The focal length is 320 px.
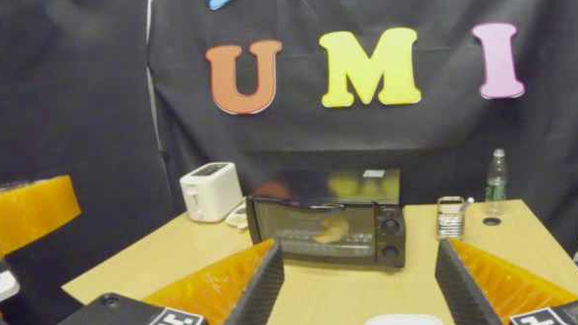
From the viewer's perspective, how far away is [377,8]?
0.988 m

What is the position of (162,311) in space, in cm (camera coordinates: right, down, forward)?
(-4.2, 5.2, 8.1)

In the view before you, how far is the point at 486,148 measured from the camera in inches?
37.75

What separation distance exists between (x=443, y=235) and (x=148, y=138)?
108.9cm

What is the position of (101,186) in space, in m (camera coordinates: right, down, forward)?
(-0.737, 0.127, 1.059)

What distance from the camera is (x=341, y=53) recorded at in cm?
106.8

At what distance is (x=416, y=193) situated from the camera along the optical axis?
108.0 cm

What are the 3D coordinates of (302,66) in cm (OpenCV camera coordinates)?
(4.2, -39.9, 110.8)

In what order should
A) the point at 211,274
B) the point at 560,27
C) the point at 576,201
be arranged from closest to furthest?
the point at 211,274 < the point at 560,27 < the point at 576,201

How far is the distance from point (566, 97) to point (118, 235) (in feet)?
5.990

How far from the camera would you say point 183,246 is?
832 millimetres

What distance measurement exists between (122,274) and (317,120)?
0.880 metres

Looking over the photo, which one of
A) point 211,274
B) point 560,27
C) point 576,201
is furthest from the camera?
point 576,201

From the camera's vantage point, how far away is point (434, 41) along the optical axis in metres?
0.946

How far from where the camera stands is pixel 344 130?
111.9 cm

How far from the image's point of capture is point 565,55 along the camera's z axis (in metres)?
0.751

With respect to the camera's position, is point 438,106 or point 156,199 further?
point 156,199

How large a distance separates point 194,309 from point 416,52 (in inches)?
44.15

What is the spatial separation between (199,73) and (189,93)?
9.7cm

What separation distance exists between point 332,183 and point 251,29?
2.450 feet

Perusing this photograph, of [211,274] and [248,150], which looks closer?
[211,274]

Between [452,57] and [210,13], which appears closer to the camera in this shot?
[452,57]

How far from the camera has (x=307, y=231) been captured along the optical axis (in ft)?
2.280
